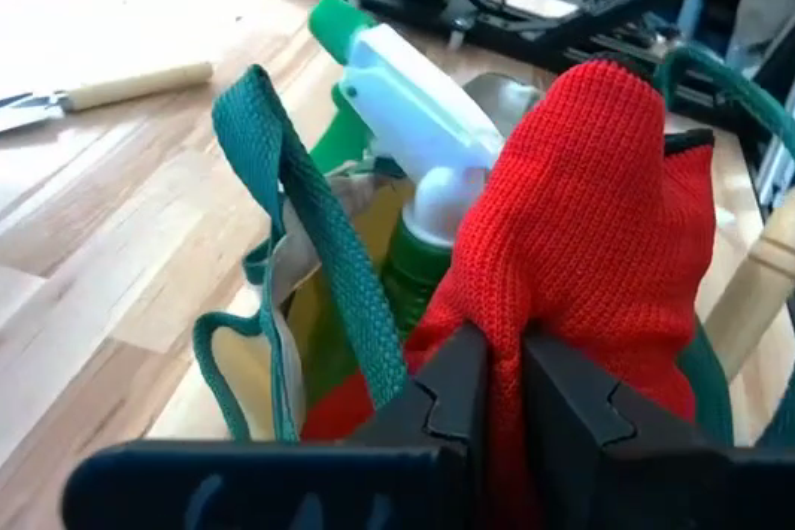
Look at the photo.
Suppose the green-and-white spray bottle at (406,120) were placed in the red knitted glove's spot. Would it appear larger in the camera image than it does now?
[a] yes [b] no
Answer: a
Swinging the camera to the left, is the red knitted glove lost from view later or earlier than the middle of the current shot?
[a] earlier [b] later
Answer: a
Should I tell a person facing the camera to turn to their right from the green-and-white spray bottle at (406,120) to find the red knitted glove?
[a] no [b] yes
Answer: a
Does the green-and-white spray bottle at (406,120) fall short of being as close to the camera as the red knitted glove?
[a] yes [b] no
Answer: a
